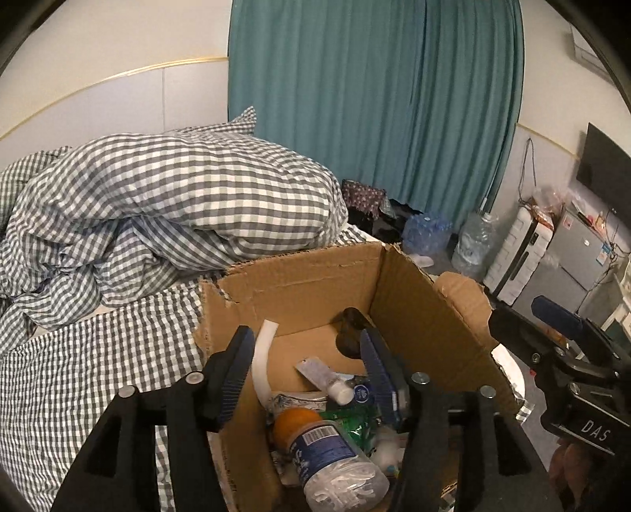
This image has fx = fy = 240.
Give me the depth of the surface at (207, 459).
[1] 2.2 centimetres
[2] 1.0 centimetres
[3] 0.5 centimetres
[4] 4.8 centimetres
4
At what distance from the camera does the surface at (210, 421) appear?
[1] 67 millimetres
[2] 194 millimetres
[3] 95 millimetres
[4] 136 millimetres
1
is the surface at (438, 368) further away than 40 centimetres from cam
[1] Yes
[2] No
2
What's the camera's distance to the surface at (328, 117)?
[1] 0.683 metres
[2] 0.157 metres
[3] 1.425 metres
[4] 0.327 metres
3
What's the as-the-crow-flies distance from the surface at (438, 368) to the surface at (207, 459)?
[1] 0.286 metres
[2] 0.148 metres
1
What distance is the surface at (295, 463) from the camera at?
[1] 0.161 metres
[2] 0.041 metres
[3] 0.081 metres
1
